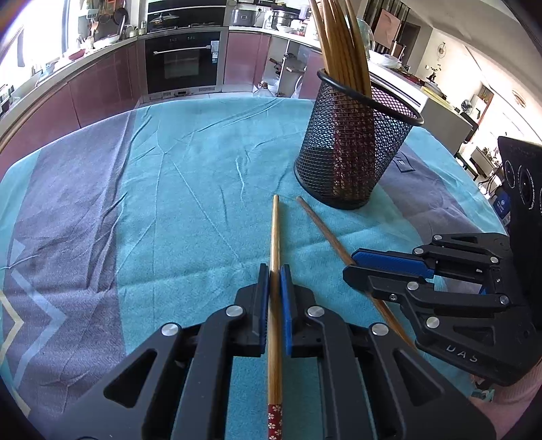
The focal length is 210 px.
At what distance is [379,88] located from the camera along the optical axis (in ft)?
0.49

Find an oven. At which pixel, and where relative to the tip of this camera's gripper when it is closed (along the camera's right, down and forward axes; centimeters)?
[184,61], offset (-88.2, -160.2, 136.4)

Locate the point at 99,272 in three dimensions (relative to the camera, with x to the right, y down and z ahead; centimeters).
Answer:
(-11.8, 3.7, 10.1)

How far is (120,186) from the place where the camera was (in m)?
0.15

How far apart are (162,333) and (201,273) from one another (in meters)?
0.06

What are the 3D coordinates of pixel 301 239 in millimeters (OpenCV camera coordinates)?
(20, 15, 149)

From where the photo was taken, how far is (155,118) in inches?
8.00

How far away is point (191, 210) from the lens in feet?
0.48

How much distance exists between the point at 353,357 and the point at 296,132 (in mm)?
238

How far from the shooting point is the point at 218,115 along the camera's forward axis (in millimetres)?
230

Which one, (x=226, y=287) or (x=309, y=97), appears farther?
(x=309, y=97)

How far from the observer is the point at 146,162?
0.17 metres

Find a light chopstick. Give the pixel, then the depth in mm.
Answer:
(275,233), 142 mm

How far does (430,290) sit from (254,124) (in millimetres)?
236

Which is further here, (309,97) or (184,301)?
(309,97)

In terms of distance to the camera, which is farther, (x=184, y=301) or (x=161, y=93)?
(x=161, y=93)

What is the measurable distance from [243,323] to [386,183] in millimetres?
214

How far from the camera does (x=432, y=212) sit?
0.661 feet

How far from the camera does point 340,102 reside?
11.6 centimetres

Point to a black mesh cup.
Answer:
[352, 148]
